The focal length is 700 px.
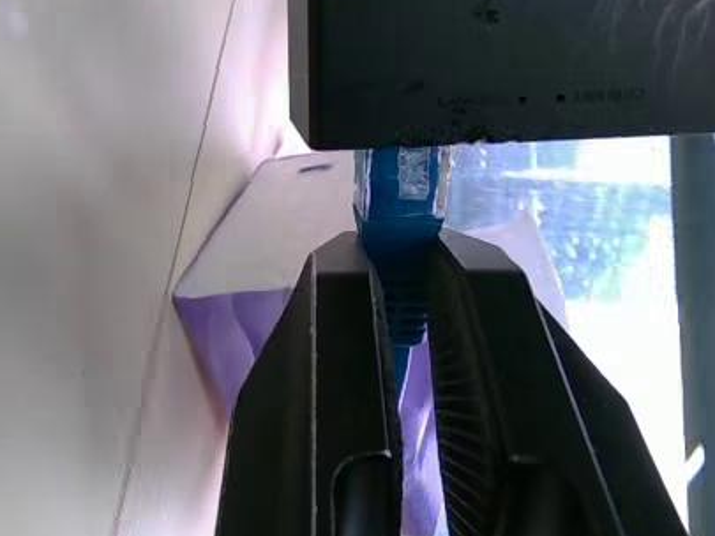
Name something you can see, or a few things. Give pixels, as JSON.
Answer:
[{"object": "blue Ethernet cable", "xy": [399, 228]}]

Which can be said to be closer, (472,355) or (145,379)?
(472,355)

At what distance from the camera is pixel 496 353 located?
68mm

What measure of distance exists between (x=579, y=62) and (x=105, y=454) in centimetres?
15.0

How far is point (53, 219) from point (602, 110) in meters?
0.113

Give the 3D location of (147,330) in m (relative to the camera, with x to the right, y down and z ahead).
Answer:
(-0.060, 0.018, 0.196)

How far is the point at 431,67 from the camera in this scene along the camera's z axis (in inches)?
2.70

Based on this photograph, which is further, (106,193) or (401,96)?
(106,193)

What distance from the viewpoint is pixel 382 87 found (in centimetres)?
6.8

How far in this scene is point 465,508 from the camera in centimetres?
7.2

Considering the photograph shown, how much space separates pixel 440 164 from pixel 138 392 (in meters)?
0.140

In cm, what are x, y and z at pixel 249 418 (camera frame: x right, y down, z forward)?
(-1.0, 1.4, 6.6)

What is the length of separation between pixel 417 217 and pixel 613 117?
0.078 ft

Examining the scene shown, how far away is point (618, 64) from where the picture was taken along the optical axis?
72mm

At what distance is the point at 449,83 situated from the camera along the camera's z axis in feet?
0.228

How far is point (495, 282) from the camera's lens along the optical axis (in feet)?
0.244

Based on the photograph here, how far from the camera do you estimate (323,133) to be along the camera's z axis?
0.228 feet

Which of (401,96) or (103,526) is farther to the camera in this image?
(103,526)
